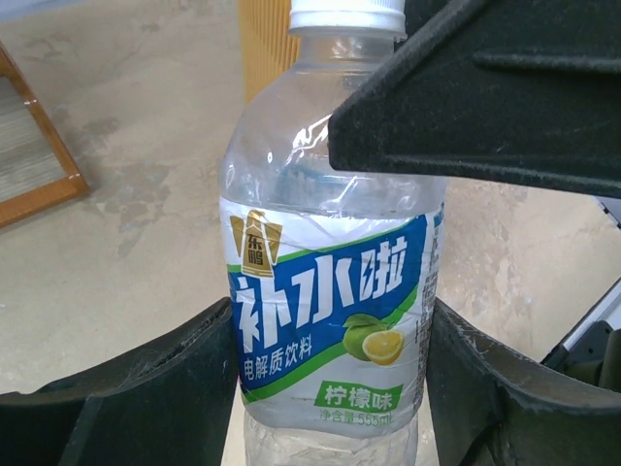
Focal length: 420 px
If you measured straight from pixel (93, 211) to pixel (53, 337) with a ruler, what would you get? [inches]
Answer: They're about 5.2 in apart.
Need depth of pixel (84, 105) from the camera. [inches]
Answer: Depth: 20.1 in.
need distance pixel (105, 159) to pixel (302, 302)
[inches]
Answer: approx 17.9 in
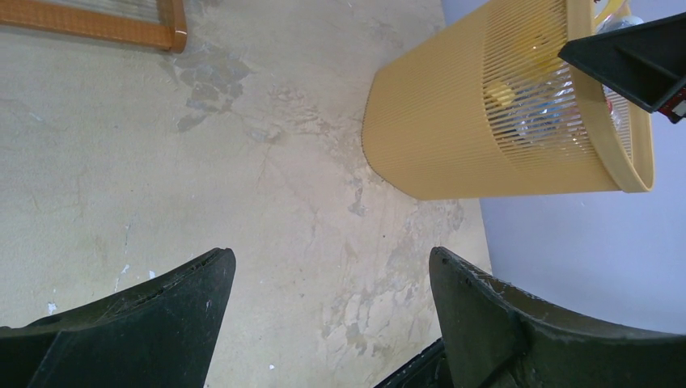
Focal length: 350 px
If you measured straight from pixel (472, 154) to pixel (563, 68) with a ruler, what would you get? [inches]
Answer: They're about 4.9 in apart.
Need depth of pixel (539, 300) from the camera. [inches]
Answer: Depth: 3.5 in.
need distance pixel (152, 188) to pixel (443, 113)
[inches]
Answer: approx 12.5 in
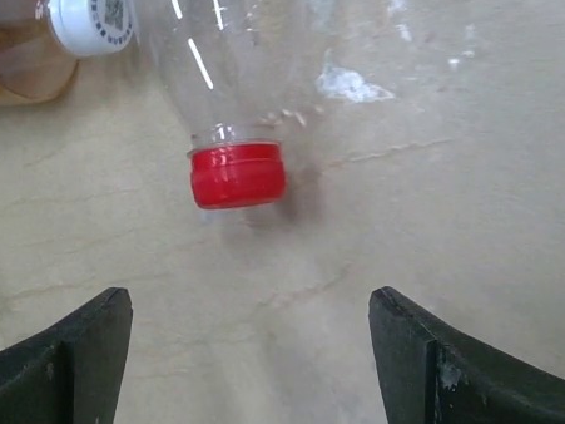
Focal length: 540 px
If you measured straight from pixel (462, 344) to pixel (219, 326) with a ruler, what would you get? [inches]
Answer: They're about 5.5 in apart.
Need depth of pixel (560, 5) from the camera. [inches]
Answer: Depth: 7.1 in.
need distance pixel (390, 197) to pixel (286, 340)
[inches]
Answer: approx 2.7 in
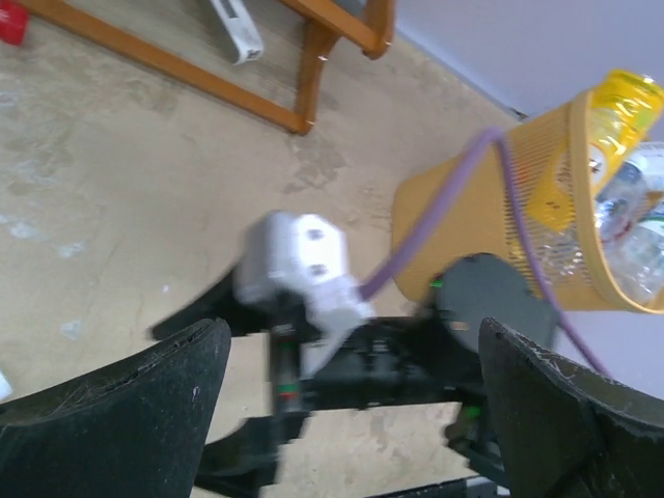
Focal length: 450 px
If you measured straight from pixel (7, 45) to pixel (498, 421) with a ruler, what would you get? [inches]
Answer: They're about 19.4 in apart.
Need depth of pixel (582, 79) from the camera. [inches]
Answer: Depth: 33.5 in.
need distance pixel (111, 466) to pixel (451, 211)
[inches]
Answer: approx 20.4 in
